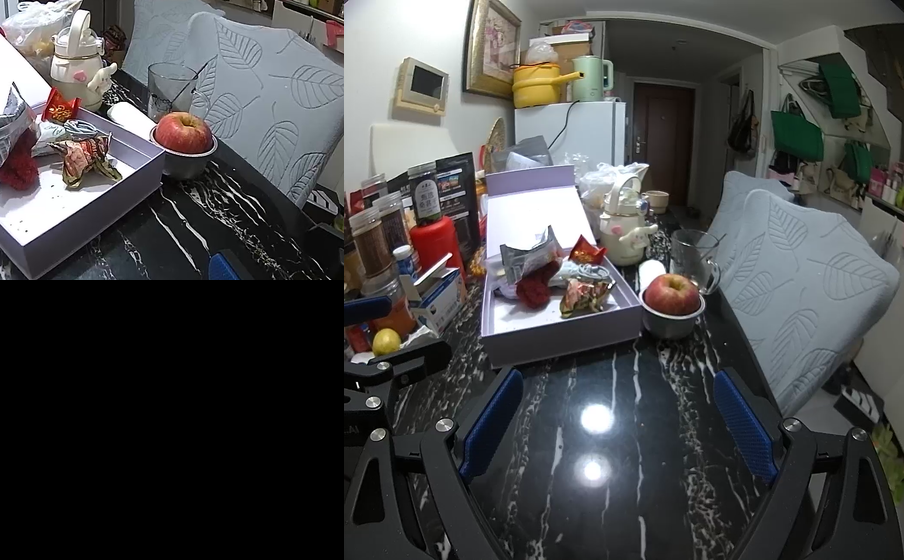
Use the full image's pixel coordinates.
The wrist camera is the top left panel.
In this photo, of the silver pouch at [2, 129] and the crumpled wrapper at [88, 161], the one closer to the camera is the silver pouch.
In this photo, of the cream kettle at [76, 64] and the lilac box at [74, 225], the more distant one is the cream kettle.
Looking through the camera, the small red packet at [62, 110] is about 0.415 m away.
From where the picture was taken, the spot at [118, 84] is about 0.704 m away.
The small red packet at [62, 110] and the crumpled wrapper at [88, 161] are 0.106 m apart.
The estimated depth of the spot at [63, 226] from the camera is 0.257 m.
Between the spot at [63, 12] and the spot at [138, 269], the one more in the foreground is the spot at [138, 269].
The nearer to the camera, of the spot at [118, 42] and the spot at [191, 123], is the spot at [191, 123].
